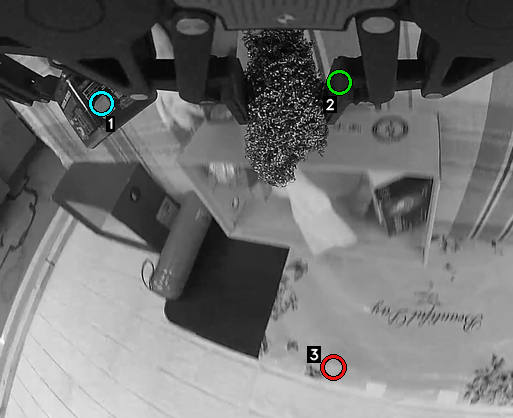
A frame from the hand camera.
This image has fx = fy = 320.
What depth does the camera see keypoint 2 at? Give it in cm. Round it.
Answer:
10 cm
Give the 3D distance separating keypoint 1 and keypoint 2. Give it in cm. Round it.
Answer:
15 cm
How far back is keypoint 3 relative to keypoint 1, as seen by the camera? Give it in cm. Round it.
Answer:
23 cm
